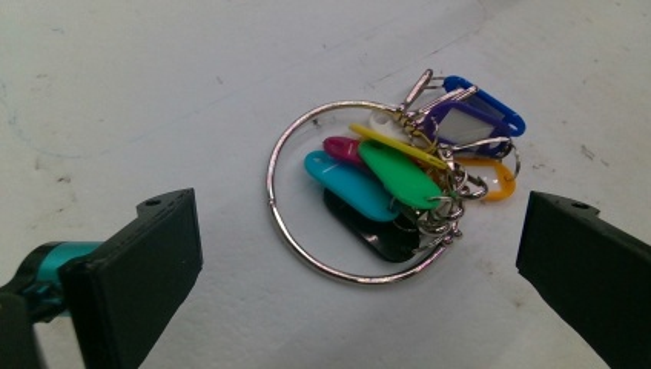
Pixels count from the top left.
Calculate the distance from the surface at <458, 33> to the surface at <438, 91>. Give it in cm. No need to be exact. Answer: 6 cm.
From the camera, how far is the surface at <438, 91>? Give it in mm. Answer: 189 mm.
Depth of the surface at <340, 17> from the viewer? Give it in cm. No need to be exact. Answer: 21 cm.
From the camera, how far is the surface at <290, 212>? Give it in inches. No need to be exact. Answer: 6 in.
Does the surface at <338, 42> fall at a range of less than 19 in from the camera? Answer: Yes.
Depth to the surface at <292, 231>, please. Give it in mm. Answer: 141 mm.
